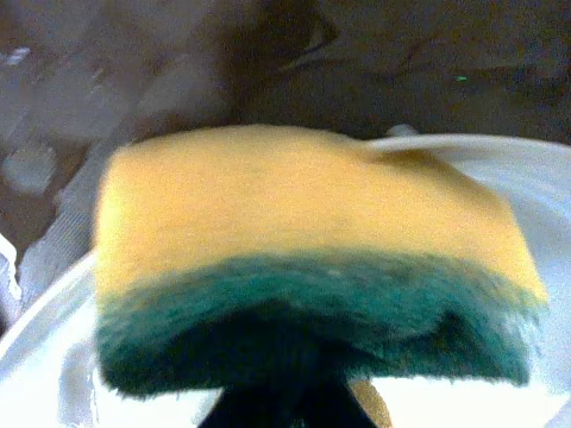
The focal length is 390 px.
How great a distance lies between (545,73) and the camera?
0.078 m

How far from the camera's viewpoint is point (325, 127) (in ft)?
0.258

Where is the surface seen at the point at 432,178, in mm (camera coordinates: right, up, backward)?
(30, 7, -79)

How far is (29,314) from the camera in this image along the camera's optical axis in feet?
0.300

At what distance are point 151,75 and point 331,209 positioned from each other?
41 mm

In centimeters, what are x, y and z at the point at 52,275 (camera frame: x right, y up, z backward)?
(-5.2, -1.4, -8.7)

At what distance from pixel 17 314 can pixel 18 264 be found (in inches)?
0.57

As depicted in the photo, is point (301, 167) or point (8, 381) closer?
point (301, 167)

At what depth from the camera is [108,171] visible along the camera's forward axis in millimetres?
78

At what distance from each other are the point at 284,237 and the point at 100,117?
41 millimetres

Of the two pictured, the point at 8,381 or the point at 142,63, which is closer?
the point at 142,63

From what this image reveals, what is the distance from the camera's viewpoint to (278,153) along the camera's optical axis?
0.243 ft

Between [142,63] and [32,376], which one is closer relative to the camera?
[142,63]

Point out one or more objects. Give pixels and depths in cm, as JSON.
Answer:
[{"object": "sponge", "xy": [302, 238], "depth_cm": 7.2}]

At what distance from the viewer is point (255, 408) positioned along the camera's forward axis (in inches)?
2.42

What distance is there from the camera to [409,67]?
0.075 meters

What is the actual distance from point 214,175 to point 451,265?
4.9 centimetres

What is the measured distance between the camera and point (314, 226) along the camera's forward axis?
0.072 metres
